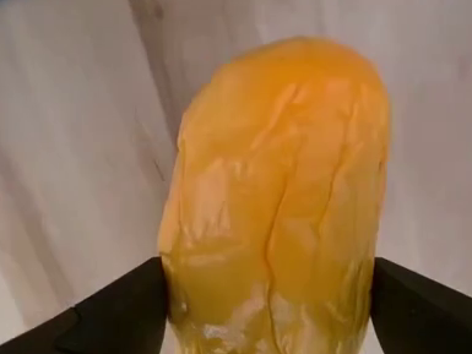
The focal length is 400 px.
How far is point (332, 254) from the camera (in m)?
0.09
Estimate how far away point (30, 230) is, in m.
0.17
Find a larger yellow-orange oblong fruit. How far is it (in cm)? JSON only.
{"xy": [275, 206], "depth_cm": 8.3}
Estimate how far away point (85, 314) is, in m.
0.07
